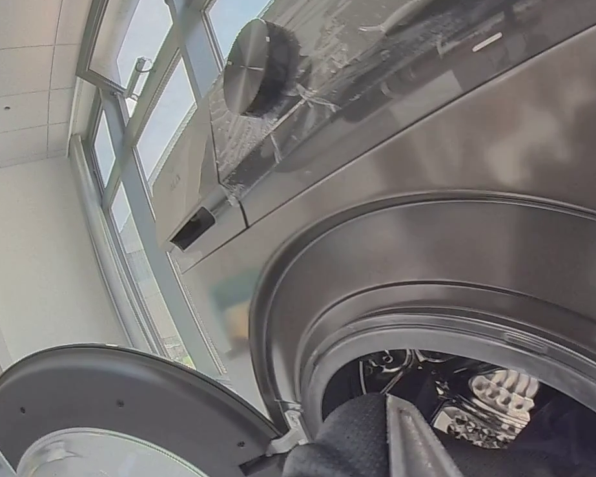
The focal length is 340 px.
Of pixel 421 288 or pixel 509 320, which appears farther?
pixel 421 288

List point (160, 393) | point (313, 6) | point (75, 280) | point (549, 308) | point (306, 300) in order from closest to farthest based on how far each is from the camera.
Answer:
point (549, 308)
point (313, 6)
point (306, 300)
point (160, 393)
point (75, 280)

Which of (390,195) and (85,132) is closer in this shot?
(390,195)

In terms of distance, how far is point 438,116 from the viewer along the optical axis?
0.409 ft

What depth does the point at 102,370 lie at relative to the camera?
31.4 centimetres

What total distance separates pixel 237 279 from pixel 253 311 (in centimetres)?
3.2

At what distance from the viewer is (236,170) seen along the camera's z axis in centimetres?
23.5

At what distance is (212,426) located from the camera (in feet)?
1.034

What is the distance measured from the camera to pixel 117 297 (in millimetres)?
3512

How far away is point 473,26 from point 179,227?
12.30 inches

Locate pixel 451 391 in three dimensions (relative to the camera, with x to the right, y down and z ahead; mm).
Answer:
(260, 277, 524)

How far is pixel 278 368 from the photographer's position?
323mm

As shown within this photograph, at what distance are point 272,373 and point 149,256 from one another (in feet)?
8.454

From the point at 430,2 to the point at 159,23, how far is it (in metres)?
2.375

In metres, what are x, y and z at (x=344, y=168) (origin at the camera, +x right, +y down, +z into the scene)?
(0.024, -0.037, 0.172)

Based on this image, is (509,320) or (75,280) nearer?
(509,320)

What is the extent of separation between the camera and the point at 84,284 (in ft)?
11.195

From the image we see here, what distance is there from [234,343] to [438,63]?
337 mm

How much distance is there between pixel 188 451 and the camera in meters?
0.312

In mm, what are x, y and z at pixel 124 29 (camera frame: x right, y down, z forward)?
(-1404, -1548, 2232)

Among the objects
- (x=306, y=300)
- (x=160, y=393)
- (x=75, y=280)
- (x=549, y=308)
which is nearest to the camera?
(x=549, y=308)

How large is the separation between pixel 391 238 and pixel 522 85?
10.1 cm

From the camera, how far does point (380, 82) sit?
0.137 metres
